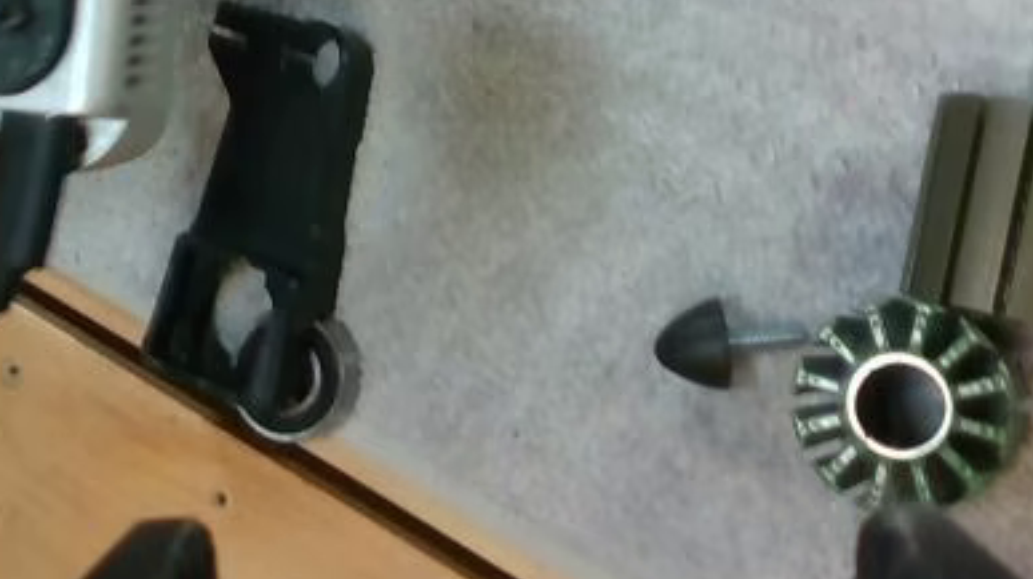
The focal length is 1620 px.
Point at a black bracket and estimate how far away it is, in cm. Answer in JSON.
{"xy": [273, 206], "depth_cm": 38.4}
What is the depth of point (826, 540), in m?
0.340
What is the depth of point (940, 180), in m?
0.315
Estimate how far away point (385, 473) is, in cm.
38.3
